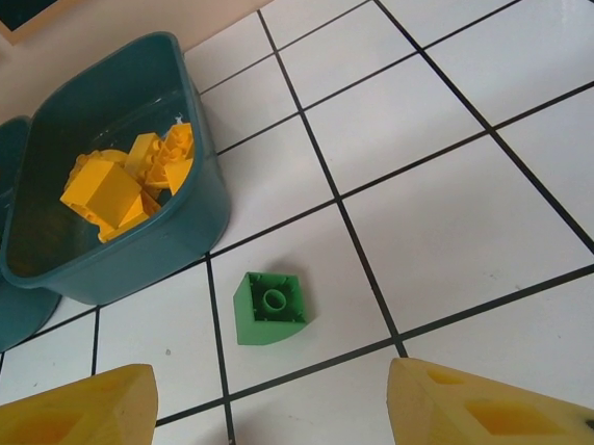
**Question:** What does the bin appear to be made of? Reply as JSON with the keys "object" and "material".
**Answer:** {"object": "bin", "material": "plastic"}

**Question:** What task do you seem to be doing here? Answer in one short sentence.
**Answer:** I seem to be picking up toy blocks and sorting them into bins.

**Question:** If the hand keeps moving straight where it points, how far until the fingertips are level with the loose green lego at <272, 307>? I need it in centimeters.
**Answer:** 12.4

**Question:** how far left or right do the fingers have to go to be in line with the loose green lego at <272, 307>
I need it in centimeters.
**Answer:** right: 0.4

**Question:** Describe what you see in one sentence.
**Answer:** A green toy block lies on a white tiled surface with dark grout lines, beside a teal bin holding several yellow blocks, with my yellow-orange gripper fingers at the bottom edge.

